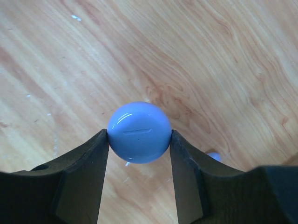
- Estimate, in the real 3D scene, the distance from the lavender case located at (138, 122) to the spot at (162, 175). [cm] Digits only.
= 10.6
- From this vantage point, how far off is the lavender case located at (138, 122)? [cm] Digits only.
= 12.7
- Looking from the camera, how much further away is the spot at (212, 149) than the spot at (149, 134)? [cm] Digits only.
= 7.0
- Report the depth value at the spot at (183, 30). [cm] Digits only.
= 17.5
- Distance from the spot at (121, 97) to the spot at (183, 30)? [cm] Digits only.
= 9.1
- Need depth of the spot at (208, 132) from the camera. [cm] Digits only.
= 19.5
